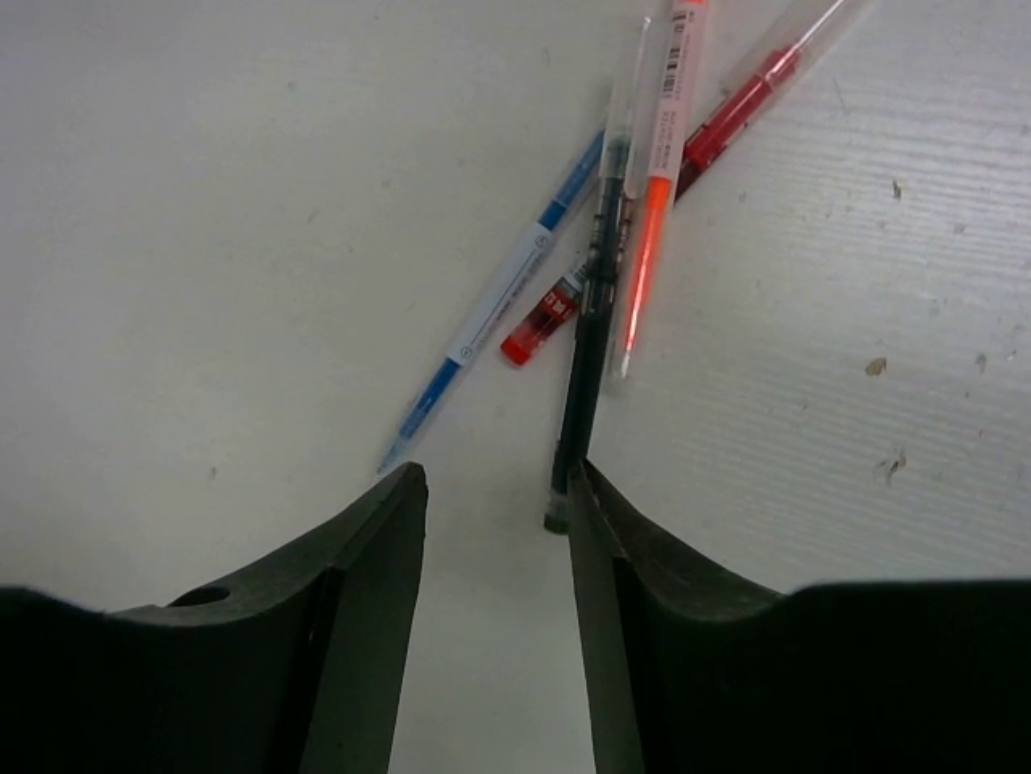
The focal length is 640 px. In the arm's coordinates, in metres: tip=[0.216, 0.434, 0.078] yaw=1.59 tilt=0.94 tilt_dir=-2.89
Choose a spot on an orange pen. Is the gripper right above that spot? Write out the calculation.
Orange pen: at (653, 226)
Going straight down, the gripper lands at: (548, 459)
Error right in the image ≈ 0.034 m
Error up in the image ≈ 0.062 m
Image right, in the arm's axes = (cos(yaw), sin(yaw)) = (cos(1.59), sin(1.59)) = (-0.019, 1.000)
Image up, in the arm's axes = (-sin(yaw), cos(yaw)) = (-1.000, -0.019)
Move = error right × image right + error up × image up = 0.034 × (-0.019, 1.000) + 0.062 × (-1.000, -0.019) = (-0.063, 0.033) m
New position = tip + move = (0.216, 0.434) + (-0.063, 0.033) = (0.153, 0.467) m
Distance to move = √((-0.063)² + 0.033²) = 0.071 m
Lined up (within 0.02 m)? 0.071 ≥ 0.02, so no
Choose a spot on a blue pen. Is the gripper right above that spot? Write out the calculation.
Blue pen: at (524, 258)
Going straight down, the gripper lands at: (548, 459)
Error right in the image ≈ -0.003 m
Error up in the image ≈ 0.059 m
Image right, in the arm's axes = (cos(yaw), sin(yaw)) = (cos(1.59), sin(1.59)) = (-0.019, 1.000)
Image up, in the arm's axes = (-sin(yaw), cos(yaw)) = (-1.000, -0.019)
Move = error right × image right + error up × image up = -0.003 × (-0.019, 1.000) + 0.059 × (-1.000, -0.019) = (-0.059, -0.004) m
New position = tip + move = (0.216, 0.434) + (-0.059, -0.004) = (0.157, 0.430) m
Distance to move = √((-0.059)² + (-0.004)²) = 0.059 m
Lined up (within 0.02 m)? 0.059 ≥ 0.02, so no
